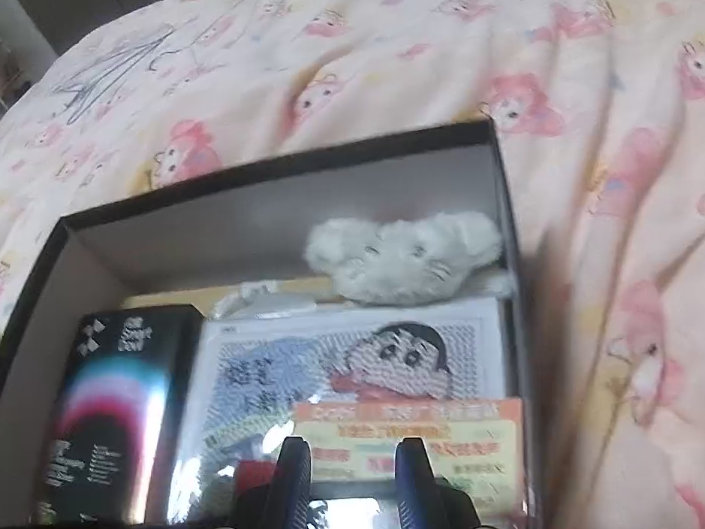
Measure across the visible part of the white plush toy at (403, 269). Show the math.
Real size ≈ 4.5 cm
Opposite edges: (401, 220), (406, 306)
Size in the image = √((406 − 401)² + (306 − 220)²) = 86 px
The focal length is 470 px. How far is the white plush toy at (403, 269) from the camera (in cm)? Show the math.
Depth = focal length × real size / size in the image = 470 × 4.5 / 86 = 24.6 cm
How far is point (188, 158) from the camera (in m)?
0.374
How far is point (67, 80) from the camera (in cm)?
85.4
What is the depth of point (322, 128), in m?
0.350
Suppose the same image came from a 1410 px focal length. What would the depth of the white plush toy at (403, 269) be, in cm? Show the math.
Depth = focal length × real size / size in the image = 1410 × 4.5 / 86 = 73.8 cm
